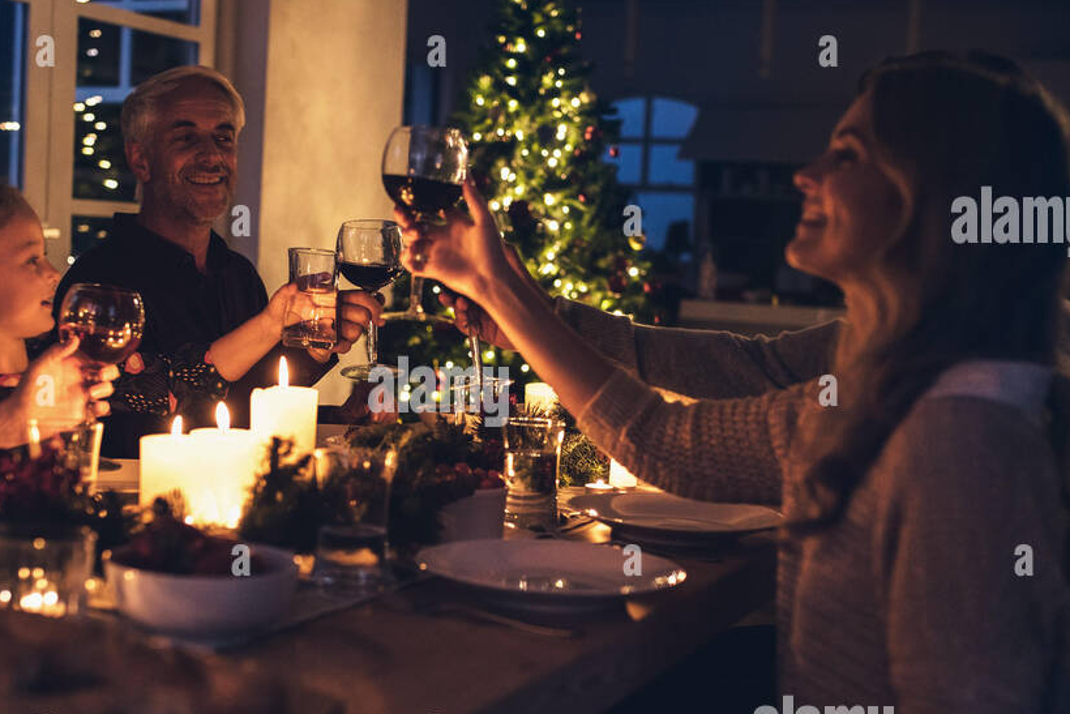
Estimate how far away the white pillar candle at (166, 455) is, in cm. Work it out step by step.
Edge pixels: (180, 416), (143, 506)
Physical size ≈ 10.5 cm
Size in pixels = √((180 − 143)² + (506 − 416)²) = 97 px
Focal length ≈ 1390 px
Depth = focal length × physical size ÷ size in pixels = 1390 × 10.5 ÷ 97 = 150.5 cm
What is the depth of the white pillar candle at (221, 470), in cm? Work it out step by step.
Edge pixels: (224, 424), (224, 527)
Physical size ≈ 11.2 cm
Size in pixels = 527 − 424 = 103 px
Depth = focal length × physical size ÷ size in pixels = 1390 × 11.2 ÷ 103 = 151.1 cm
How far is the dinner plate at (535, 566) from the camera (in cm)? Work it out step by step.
Edge pixels: (418, 562), (685, 576)
Physical size ≈ 29.0 cm
Size in pixels = √((685 − 418)² + (576 − 562)²) = 267 px
Depth = focal length × physical size ÷ size in pixels = 1390 × 29.0 ÷ 267 = 151.0 cm
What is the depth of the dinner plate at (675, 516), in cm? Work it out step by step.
Edge pixels: (568, 504), (780, 524)
Physical size ≈ 29.0 cm
Size in pixels = √((780 − 568)² + (524 − 504)²) = 213 px
Depth = focal length × physical size ÷ size in pixels = 1390 × 29.0 ÷ 213 = 189.2 cm
